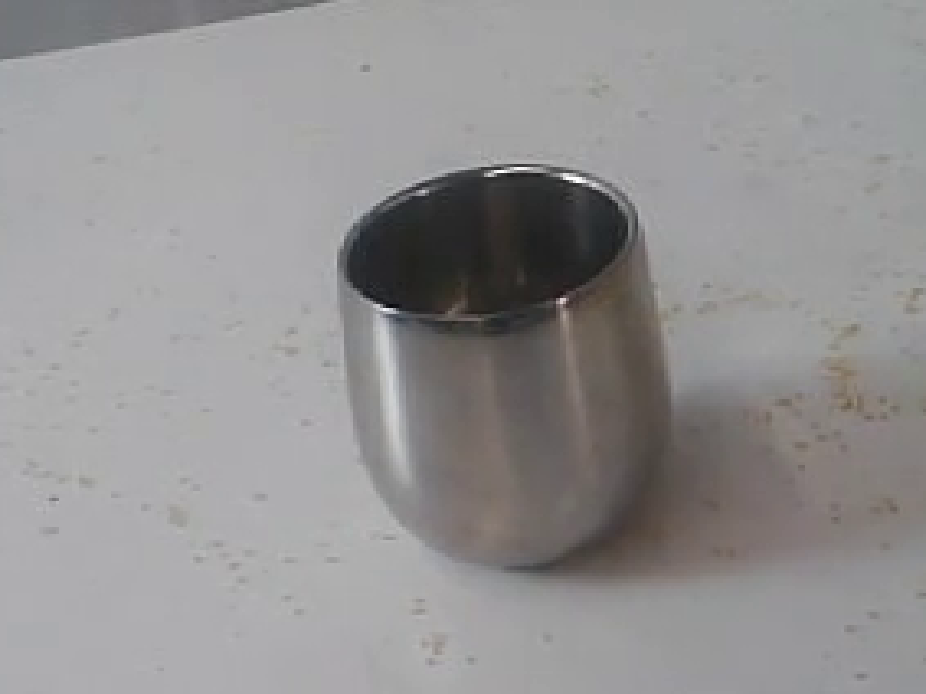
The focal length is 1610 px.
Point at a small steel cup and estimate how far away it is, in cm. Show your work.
Position in the image: (495, 283)
Edges: (479, 168), (532, 564)
Apparent span = √((532 − 479)² + (564 − 168)²) = 400 px
Physical span ≈ 9.4 cm
Depth = focal length × physical span ÷ apparent span = 1610 × 9.4 ÷ 400 = 37.8 cm
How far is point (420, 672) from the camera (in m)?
0.352
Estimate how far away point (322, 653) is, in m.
0.363
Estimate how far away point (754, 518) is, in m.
0.378
